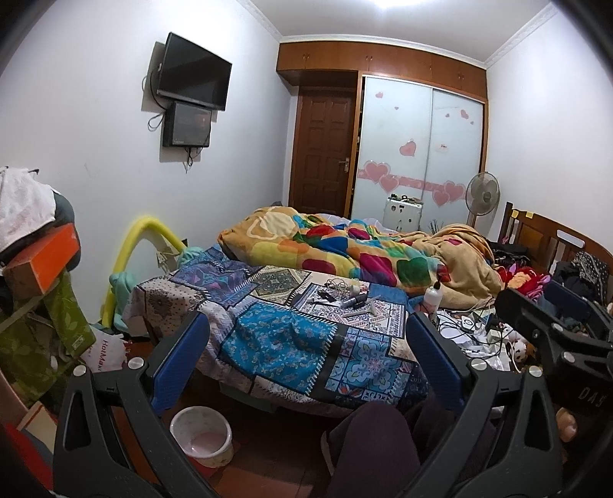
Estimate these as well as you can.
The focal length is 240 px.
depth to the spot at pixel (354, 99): 107.1 inches
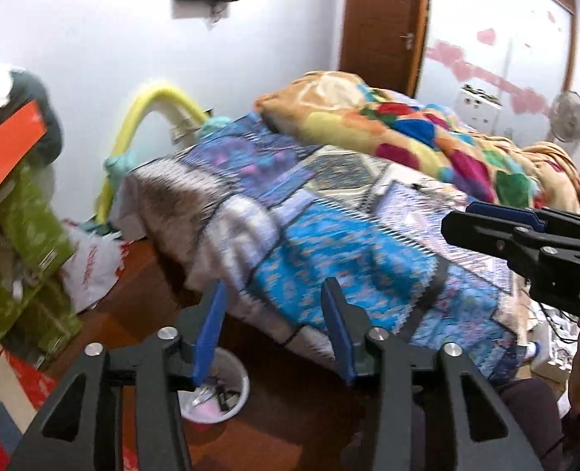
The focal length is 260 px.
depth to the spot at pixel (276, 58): 65.1 inches
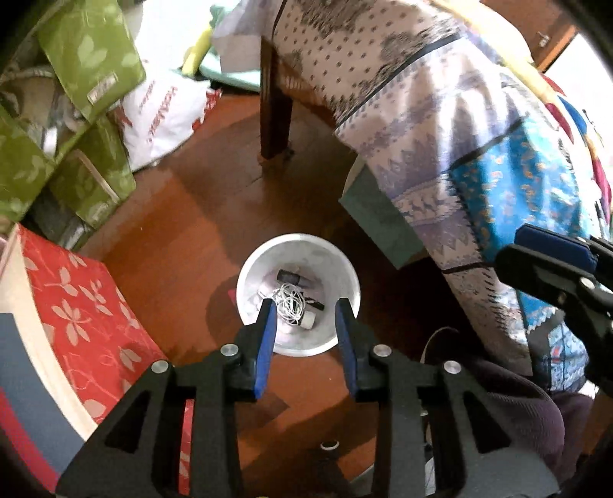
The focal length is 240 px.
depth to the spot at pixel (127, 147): 18.8 inches
